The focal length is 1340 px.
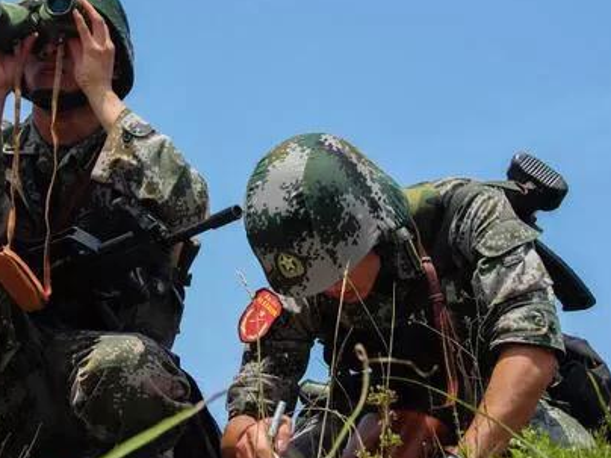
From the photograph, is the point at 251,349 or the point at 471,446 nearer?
the point at 471,446

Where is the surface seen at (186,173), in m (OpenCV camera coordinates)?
(-0.41, -0.20, 4.66)

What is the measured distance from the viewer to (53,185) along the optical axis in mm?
4818

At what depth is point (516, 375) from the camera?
4.07m

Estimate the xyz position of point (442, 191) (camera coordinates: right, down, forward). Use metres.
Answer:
(0.47, -0.13, 4.61)

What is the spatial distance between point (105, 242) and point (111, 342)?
16.6 inches

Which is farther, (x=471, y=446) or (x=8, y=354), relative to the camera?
(x=8, y=354)

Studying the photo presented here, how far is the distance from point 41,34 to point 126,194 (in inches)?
29.3

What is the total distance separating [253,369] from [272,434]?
2.67 ft

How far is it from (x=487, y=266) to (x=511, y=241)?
0.11 metres

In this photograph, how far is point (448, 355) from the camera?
4.19 meters

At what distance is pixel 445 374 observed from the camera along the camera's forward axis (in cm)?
457

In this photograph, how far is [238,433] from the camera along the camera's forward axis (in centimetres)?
447

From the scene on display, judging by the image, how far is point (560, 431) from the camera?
4.49 meters

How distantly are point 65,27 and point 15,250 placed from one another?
0.83 metres

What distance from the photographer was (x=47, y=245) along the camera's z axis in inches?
174

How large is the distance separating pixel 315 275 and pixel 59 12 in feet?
4.51

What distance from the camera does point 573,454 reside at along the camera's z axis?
330cm

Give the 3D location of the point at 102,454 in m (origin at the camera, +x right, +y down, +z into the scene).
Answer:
(-0.67, 0.75, 4.42)

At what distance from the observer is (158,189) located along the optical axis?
4559 mm

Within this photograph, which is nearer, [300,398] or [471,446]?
[471,446]
